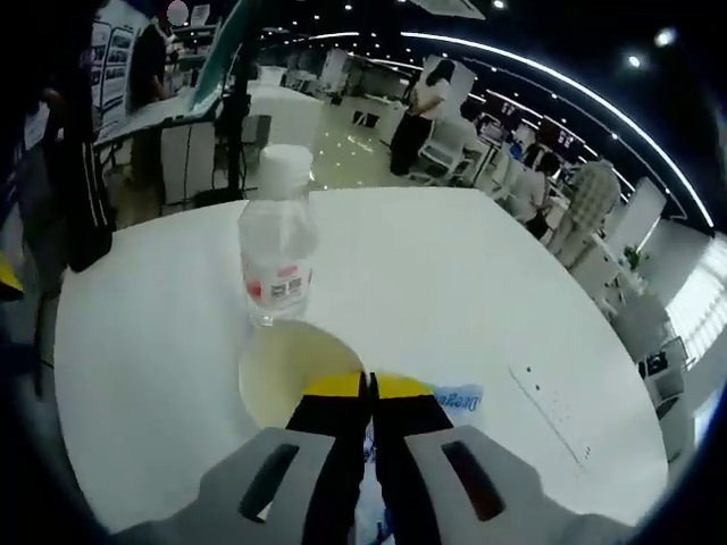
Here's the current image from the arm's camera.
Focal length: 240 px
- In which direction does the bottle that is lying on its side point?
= The bottle is standing upright.
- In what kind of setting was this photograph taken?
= It was taken in a large indoor office with desks and several people in the background.
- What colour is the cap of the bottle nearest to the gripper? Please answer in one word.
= White
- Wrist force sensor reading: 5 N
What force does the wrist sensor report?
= It reports 5 N.
- Tell me which of the pale yellow round disc located at (298, 370) and the spot at (301, 142) is more distant from the lens.
= spot at (301, 142)
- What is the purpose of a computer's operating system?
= An operating system manages a computer's hardware and provides services for its programs.
